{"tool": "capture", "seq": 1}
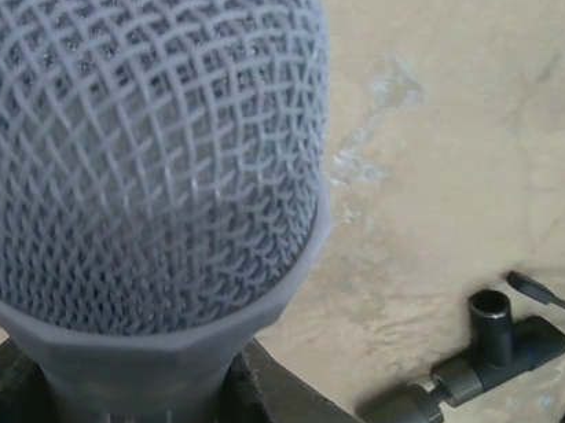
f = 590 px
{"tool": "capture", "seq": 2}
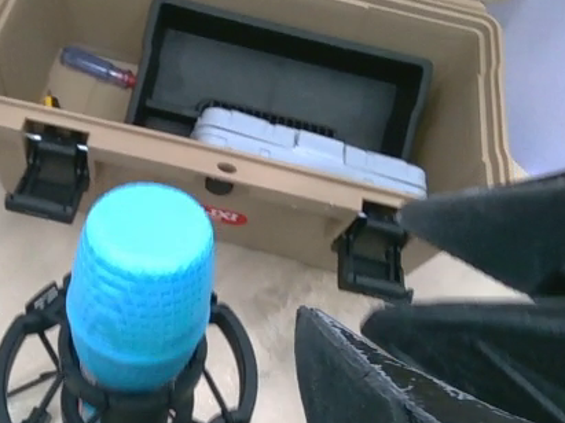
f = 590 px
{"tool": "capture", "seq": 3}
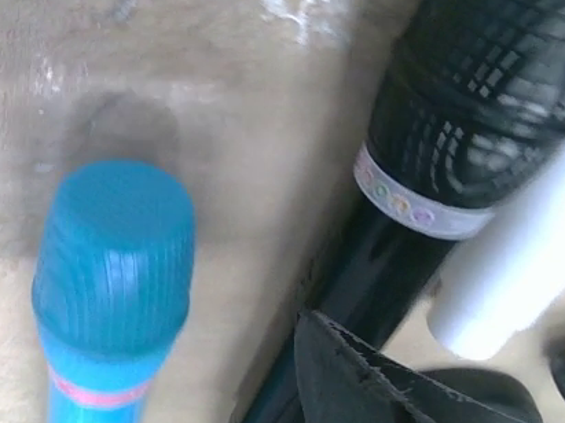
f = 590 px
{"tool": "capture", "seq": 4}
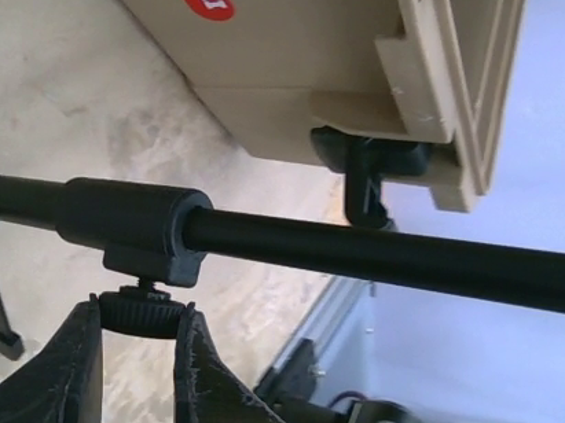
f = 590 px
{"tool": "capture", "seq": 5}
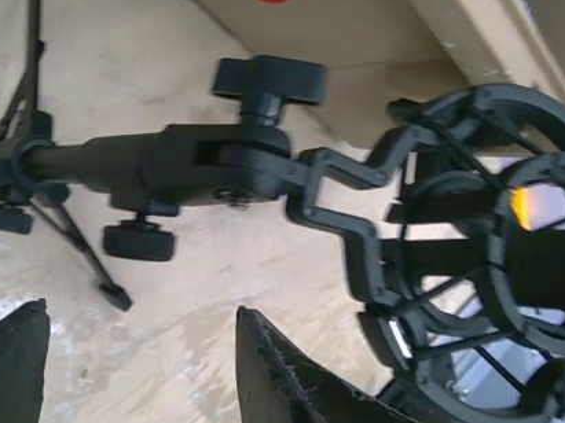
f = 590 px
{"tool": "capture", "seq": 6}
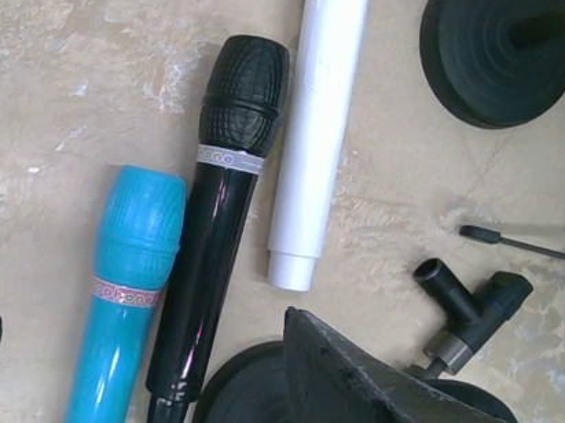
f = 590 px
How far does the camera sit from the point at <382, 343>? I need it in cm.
39.6 cm.
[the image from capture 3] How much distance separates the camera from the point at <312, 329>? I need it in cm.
13.3 cm.
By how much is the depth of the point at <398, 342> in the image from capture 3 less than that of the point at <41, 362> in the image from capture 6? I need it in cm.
6.8 cm.
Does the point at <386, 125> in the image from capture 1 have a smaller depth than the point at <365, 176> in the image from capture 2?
Yep.
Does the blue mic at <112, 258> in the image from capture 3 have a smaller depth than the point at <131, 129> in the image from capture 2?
Yep.
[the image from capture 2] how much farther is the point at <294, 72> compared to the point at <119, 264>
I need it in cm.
47.2 cm.
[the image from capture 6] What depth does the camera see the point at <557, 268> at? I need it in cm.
44.5 cm.
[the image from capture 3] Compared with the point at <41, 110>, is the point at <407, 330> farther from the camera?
Yep.
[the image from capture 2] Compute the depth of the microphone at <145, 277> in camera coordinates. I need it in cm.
15.2 cm.
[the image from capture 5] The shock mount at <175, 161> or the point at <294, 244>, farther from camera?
The point at <294, 244>.
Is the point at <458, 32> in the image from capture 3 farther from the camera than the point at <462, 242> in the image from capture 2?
Nope.
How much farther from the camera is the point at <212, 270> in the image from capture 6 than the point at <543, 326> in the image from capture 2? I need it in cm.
12.6 cm.
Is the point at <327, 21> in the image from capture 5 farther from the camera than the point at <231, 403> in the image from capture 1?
Yep.
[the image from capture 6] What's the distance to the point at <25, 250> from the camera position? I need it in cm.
30.7 cm.
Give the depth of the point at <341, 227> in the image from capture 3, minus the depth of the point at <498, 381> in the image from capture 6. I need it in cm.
-25.6 cm.
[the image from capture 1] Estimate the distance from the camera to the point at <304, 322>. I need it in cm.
30.1 cm.
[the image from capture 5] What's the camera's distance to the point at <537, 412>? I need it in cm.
17.9 cm.
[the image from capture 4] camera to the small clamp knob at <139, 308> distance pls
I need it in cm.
12.9 cm.
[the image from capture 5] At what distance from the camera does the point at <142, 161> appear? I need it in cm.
15.7 cm.
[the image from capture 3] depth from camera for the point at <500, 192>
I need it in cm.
14.9 cm.
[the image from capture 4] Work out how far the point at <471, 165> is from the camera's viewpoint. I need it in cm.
36.4 cm.
